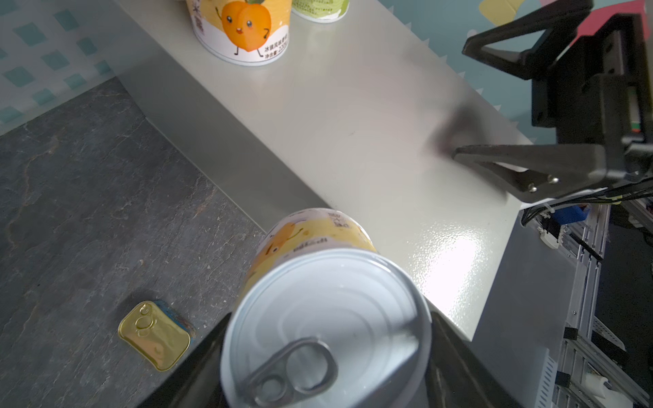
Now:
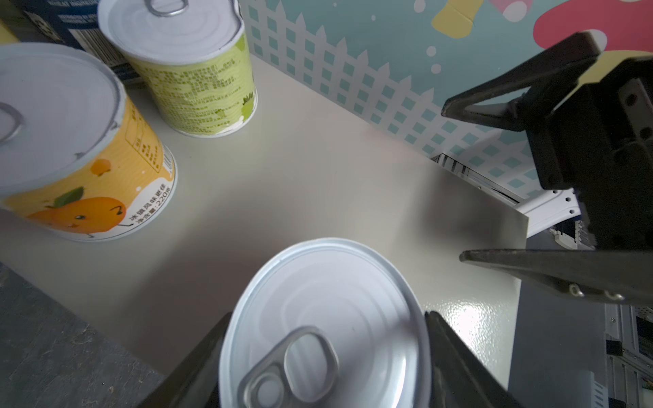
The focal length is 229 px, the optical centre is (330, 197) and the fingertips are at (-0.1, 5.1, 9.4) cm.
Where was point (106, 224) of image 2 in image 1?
[253, 43]
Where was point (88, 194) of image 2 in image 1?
[266, 3]
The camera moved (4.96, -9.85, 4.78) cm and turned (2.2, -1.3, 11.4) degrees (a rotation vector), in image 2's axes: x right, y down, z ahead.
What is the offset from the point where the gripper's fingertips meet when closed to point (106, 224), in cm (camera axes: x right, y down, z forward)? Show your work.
Same point in image 1: (253, 43)
Lens distortion: small, but non-square pixels can throw off triangulation
Depth by eye ≈ 12.2 cm
Right of the camera = (x - centre x) · depth / focal length = (106 - 330) · 12.2 / 229 = -11.9 cm
Down from the camera = (y - centre y) · depth / focal length = (224 - 197) · 12.2 / 229 = 1.4 cm
From the fingertips = (right, down, depth) - fingertips = (-11.9, 1.4, 12.2) - (-0.1, 5.1, 9.4) = (-11.8, -3.7, 2.8) cm
Would the fingertips close on that exact spot? no
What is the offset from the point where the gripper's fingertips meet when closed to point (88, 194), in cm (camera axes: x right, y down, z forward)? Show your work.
Same point in image 1: (266, 3)
Lens distortion: small, but non-square pixels can throw off triangulation
Depth by eye ≈ 10.2 cm
Right of the camera = (x - centre x) · depth / focal length = (88 - 330) · 10.2 / 229 = -10.8 cm
Down from the camera = (y - centre y) · depth / focal length = (194 - 197) · 10.2 / 229 = -0.1 cm
From the fingertips = (right, down, depth) - fingertips = (-10.8, -0.1, 10.2) - (-0.1, 5.1, 9.4) = (-10.7, -5.2, 0.8) cm
Would the fingertips close on that exact spot? no
